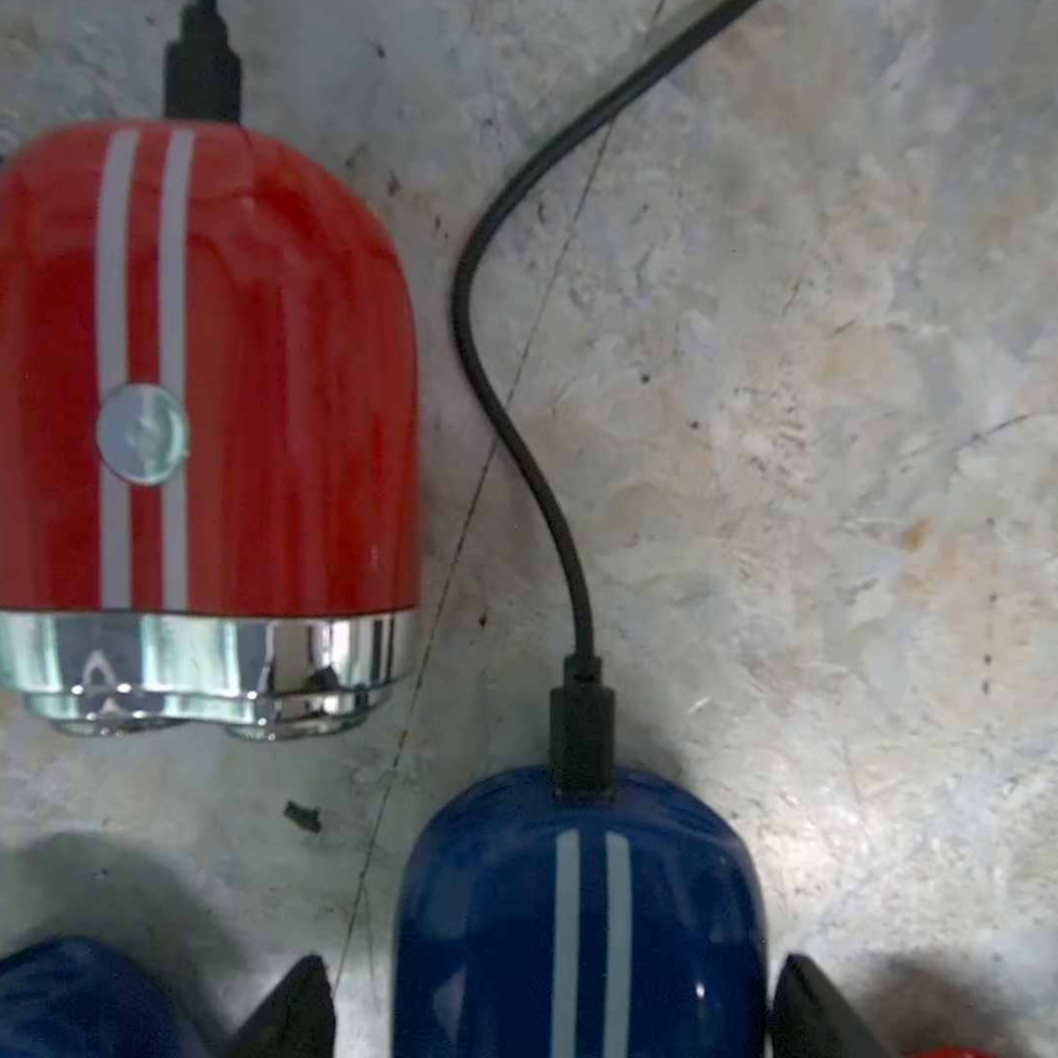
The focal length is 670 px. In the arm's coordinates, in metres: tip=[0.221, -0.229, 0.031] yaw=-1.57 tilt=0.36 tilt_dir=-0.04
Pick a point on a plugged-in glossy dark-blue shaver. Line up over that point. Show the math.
Plugged-in glossy dark-blue shaver: pixel (661, 921)
Spot straight below the gripper: (551, 976)
Gap right in the picture ≈ 0.015 m
Gap up in the picture ≈ 0.013 m
Picture right, in the arm's axes = (cos(yaw), sin(yaw)) = (cos(-1.57), sin(-1.57)) = (0.001, -1.000)
Picture up, in the arm's axes = (-sin(yaw), cos(yaw)) = (1.000, 0.001)
Move = gap right × picture right + gap up × picture up = 0.015 × (0.001, -1.000) + 0.013 × (1.000, 0.001) = (0.013, -0.015) m
Goal = tip + move = (0.221, -0.229) + (0.013, -0.015) = (0.234, -0.244) m
Distance to move = √(0.013² + (-0.015)²) = 0.01985 m
Lined up before the move (within 0.02 m)? 0.01985 < 0.02, so yes
